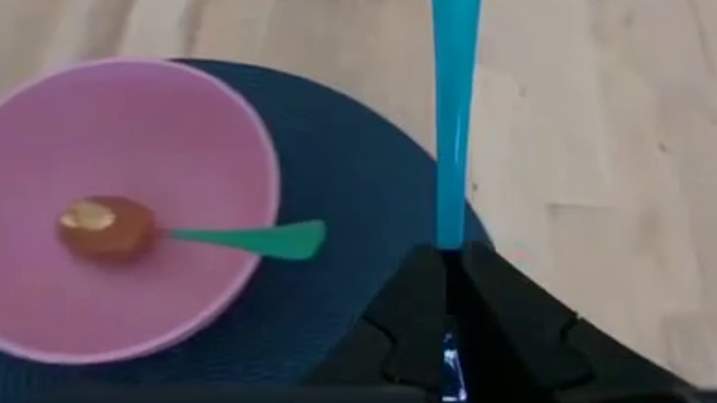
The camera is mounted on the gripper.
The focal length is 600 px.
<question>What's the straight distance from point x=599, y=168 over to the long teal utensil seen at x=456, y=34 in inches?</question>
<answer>12.6</answer>
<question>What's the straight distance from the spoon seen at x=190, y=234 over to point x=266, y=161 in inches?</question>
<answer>2.0</answer>
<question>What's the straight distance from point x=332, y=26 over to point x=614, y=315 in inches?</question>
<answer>10.4</answer>
